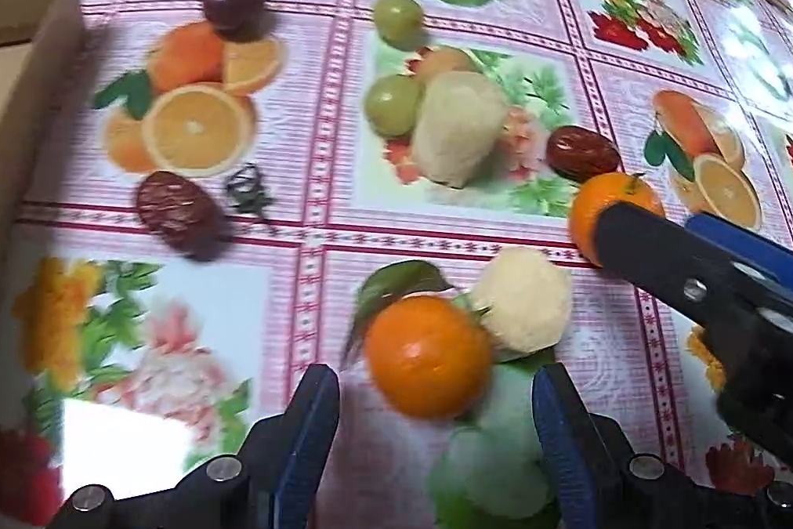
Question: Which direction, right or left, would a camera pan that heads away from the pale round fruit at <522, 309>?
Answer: left

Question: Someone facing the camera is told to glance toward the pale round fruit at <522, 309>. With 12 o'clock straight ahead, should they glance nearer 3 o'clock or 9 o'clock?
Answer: 9 o'clock

